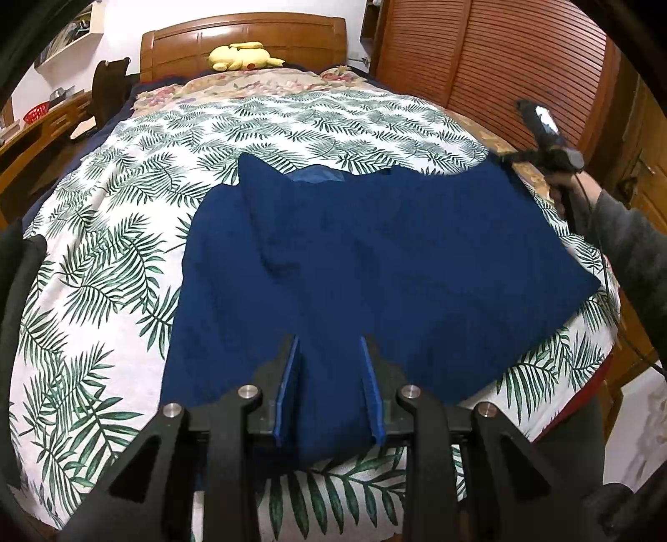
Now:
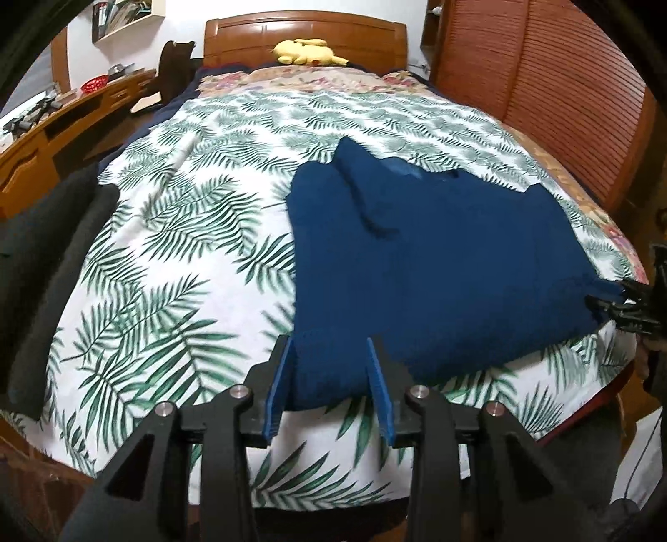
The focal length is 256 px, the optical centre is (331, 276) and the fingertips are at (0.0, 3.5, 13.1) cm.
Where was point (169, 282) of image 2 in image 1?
[84, 351]
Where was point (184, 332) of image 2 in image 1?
[96, 412]
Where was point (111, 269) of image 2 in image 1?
[39, 337]
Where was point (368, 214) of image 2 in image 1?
[263, 247]
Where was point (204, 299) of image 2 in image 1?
[109, 374]
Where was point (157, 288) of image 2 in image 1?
[75, 359]
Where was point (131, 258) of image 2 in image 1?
[55, 322]
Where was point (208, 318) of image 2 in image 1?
[114, 396]
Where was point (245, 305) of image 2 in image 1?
[149, 376]
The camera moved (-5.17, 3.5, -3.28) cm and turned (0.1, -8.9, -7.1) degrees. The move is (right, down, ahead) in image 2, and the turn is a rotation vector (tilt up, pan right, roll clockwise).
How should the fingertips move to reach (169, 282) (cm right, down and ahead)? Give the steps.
In image 1: (84, 351)
Lens distortion: too large to triangulate
Depth ≈ 20.3 cm
Right of the camera ≈ -15.0 cm
Down from the camera ≈ 0.5 cm
From the fingertips = (right, down, depth) − fingertips = (-15.0, 0.5, 20.3) − (0.0, 3.5, 13.1) = (-15.0, -3.0, 7.2) cm
Between the fingers? no
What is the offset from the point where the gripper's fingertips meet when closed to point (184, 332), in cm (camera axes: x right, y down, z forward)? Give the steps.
In image 1: (96, 412)
Lens distortion: too large to triangulate
Depth ≈ 15.9 cm
Right of the camera ≈ -10.6 cm
Down from the camera ≈ 4.0 cm
From the fingertips = (right, down, depth) − fingertips = (-10.6, 4.0, 15.9) − (0.0, 3.5, 13.1) = (-10.6, 0.5, 2.8) cm
Between the fingers? no
